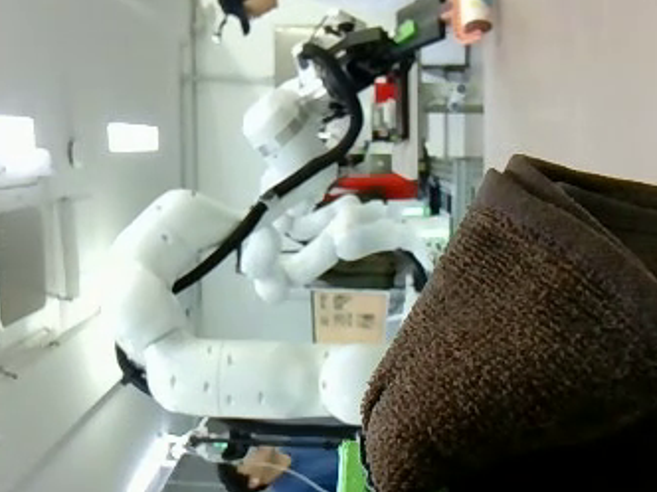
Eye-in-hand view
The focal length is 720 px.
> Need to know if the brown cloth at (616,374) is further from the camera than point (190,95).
Nope.
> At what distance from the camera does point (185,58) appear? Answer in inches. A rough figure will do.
233 inches.
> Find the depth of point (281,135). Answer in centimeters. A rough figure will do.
115 centimeters.
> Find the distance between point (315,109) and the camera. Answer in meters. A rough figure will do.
1.15 meters.
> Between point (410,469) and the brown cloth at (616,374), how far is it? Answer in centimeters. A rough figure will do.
4 centimeters.
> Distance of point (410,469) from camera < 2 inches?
Nope.
